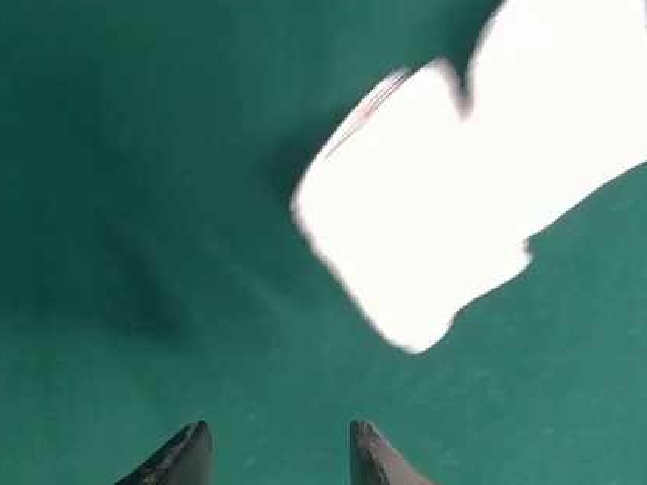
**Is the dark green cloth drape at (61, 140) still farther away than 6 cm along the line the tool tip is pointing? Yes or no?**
No.

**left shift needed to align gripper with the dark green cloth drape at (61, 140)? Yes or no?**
Yes.

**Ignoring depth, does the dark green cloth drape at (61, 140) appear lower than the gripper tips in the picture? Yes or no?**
No.

